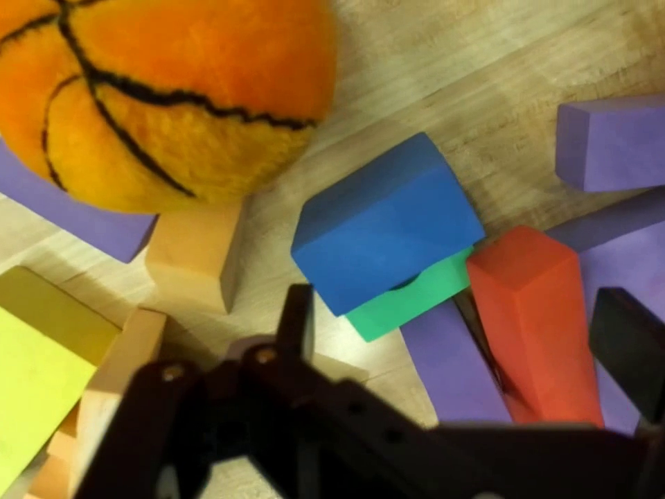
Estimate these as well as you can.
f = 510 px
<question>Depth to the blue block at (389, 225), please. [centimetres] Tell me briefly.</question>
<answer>20.2 cm or so.</answer>
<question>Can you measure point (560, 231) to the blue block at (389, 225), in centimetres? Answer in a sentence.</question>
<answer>That's roughly 12.2 cm.</answer>
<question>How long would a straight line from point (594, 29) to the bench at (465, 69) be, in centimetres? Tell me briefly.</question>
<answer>About 6.4 cm, straight-line.</answer>
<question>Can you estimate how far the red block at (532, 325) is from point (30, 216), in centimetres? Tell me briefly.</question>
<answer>Close to 27.0 cm.</answer>
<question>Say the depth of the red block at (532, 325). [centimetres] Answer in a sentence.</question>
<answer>The red block at (532, 325) sits about 22.3 cm away.</answer>
